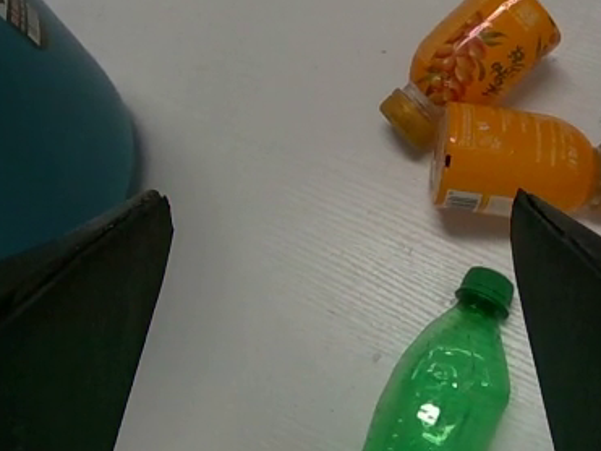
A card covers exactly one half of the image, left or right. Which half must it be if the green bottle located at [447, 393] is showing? left
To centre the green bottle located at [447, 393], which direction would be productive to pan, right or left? right
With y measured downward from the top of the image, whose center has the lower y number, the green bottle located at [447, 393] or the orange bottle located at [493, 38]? the orange bottle
